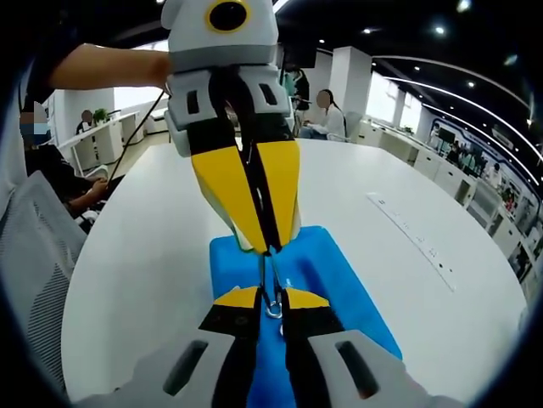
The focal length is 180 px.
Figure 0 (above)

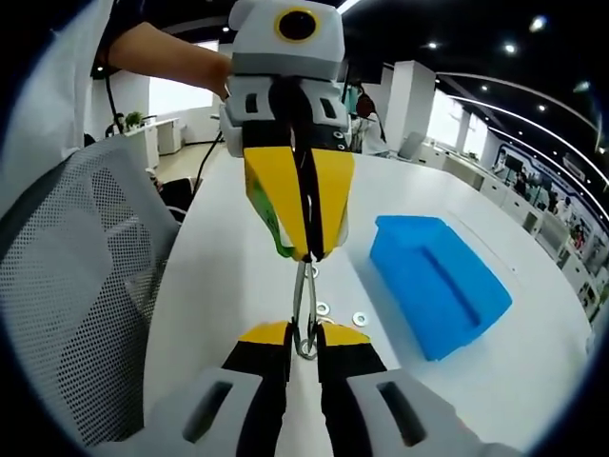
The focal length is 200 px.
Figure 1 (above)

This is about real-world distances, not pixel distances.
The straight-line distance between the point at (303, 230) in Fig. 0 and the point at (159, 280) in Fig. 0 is 0.175 meters.
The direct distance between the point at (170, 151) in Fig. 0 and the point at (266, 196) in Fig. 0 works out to 0.550 meters.
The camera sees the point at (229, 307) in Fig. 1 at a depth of 0.162 meters.
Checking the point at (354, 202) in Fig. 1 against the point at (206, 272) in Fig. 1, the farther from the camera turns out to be the point at (354, 202) in Fig. 1.
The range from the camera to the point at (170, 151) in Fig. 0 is 0.489 meters.
